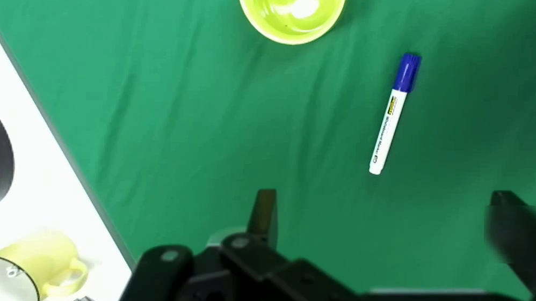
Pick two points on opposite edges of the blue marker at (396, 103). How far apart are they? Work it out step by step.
Real size ~ 13.1 cm
Endpoints: (373, 173), (413, 55)
Apparent size = sqrt((413 - 373)**2 + (173 - 55)**2) = 125 px
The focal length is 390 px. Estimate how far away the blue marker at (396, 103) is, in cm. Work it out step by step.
Distance from the camera = focal length * real size / apparent size = 390 * 13.1 / 125 = 40.9 cm
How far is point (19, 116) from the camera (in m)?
0.487
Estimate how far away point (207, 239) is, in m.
0.502
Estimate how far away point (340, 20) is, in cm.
39.8
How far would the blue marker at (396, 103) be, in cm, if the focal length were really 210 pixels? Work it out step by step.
Distance from the camera = focal length * real size / apparent size = 210 * 13.1 / 125 = 22.0 cm
